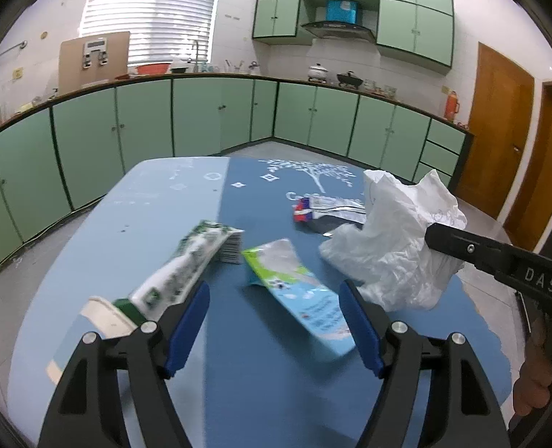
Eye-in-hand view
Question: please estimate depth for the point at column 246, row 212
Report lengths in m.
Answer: 0.308

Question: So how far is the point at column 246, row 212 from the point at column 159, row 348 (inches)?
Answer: 10.0

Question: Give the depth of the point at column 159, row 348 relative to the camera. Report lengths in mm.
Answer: 62

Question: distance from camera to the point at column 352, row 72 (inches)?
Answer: 75.0

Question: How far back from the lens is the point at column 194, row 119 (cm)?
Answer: 155.8

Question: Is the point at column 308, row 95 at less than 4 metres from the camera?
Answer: yes

